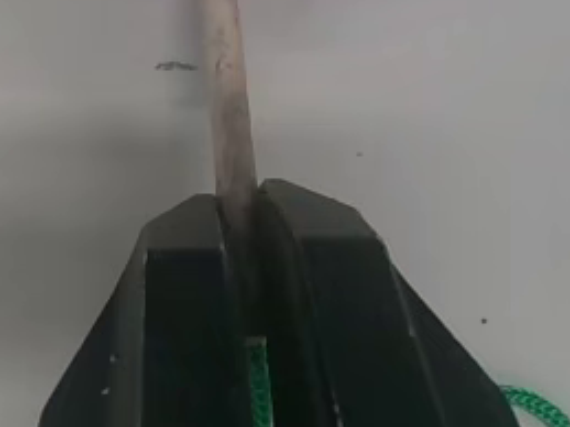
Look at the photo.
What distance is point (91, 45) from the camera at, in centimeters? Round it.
13cm
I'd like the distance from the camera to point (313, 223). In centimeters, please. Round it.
8cm
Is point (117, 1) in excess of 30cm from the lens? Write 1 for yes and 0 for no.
0
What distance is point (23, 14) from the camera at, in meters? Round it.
0.13m
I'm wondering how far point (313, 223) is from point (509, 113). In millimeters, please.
63mm
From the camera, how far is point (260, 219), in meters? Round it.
0.09m
